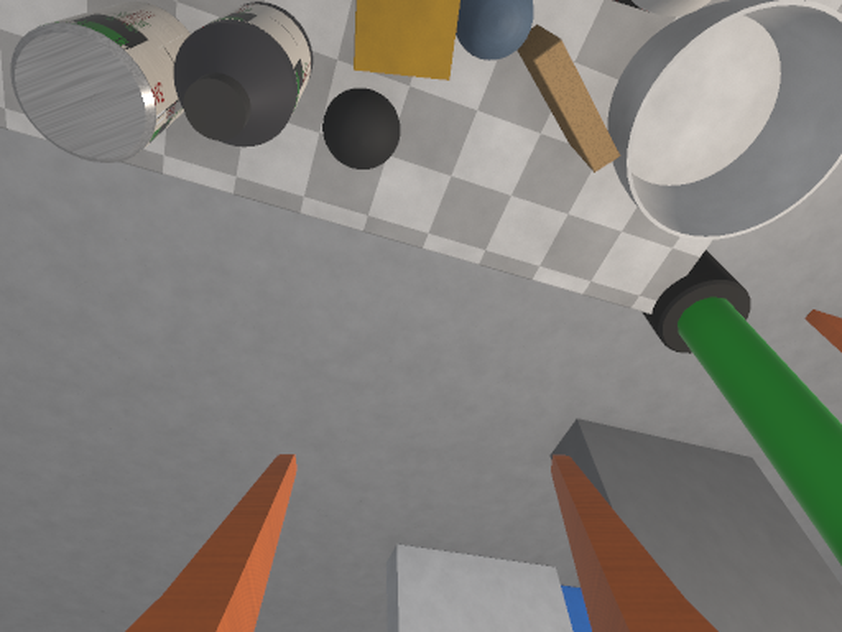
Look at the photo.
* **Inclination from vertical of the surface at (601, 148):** 90°
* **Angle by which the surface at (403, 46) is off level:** 0°
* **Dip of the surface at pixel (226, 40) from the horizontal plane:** 56°
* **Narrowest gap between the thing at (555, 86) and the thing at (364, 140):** 3.8 inches
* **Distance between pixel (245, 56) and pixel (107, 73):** 3.0 inches
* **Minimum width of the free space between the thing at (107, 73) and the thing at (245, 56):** 0.5 inches
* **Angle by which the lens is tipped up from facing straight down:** 36°
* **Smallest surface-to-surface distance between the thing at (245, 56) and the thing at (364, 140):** 0.8 inches
